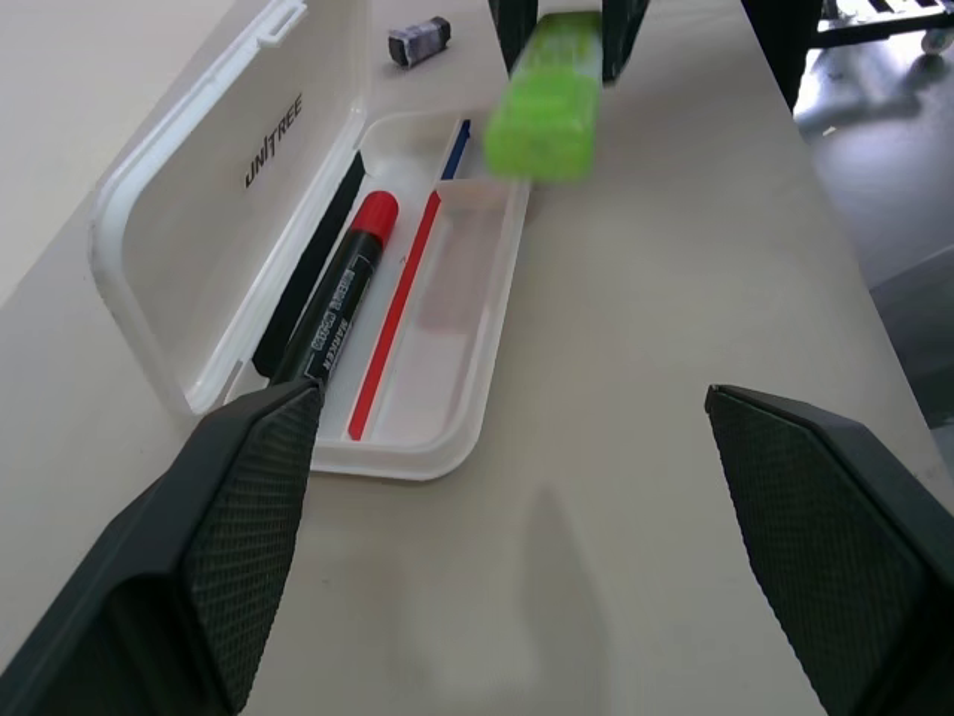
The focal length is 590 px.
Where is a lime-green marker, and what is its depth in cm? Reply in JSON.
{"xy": [541, 127], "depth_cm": 12.9}
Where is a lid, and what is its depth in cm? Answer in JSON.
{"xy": [206, 217], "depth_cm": 17.2}
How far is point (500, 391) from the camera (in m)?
0.20
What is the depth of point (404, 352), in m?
0.21
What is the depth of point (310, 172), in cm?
25.3
